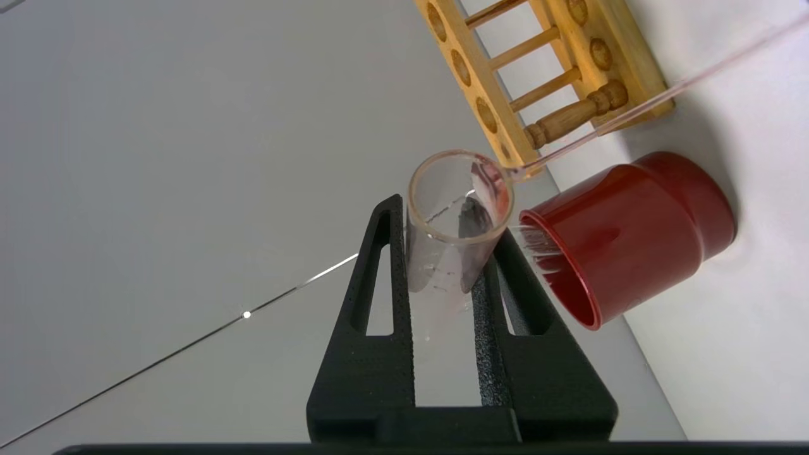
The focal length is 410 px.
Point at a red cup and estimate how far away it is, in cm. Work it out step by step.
Location: (639, 223)
Edge pixels: (602, 172), (661, 290)
Size in the image = sqrt((661 - 602)^2 + (290 - 172)^2) = 132 px
Physical size ≈ 7.4 cm
Depth = focal length * physical size / size in the image = 410 * 7.4 / 132 = 23.0 cm
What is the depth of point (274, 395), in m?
0.455
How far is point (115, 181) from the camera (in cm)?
43.4
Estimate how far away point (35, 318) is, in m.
0.443
